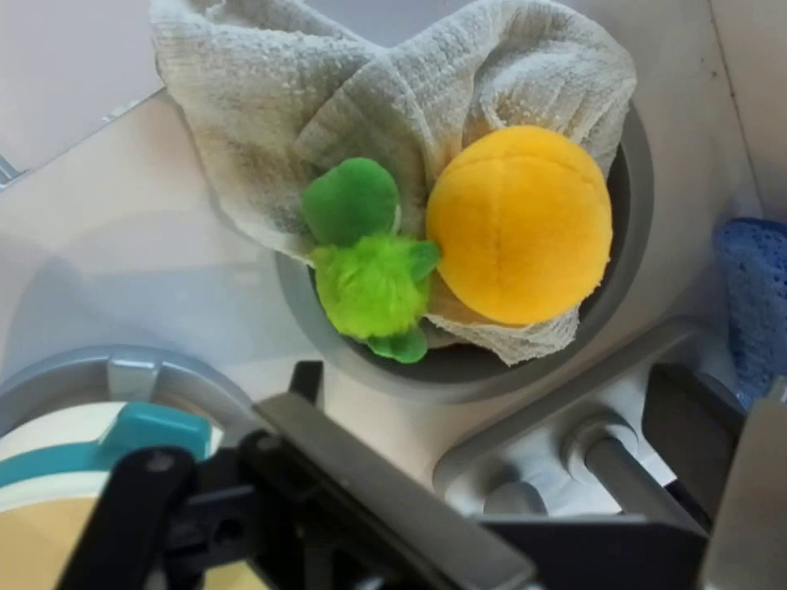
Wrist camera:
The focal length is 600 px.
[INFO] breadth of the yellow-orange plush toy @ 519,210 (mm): 53
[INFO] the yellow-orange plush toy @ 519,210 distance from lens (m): 0.176
